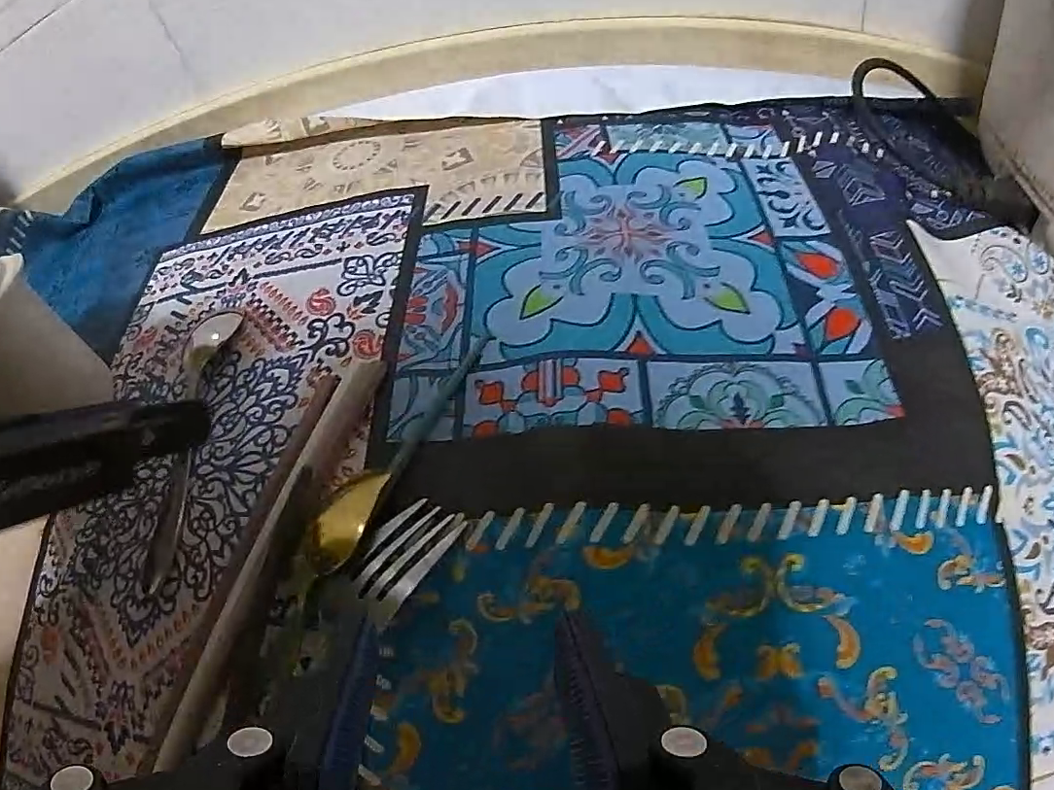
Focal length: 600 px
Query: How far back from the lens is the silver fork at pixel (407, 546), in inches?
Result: 7.7 inches.
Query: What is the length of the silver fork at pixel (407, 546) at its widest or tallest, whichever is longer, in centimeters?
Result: 4.0 centimeters, roughly.
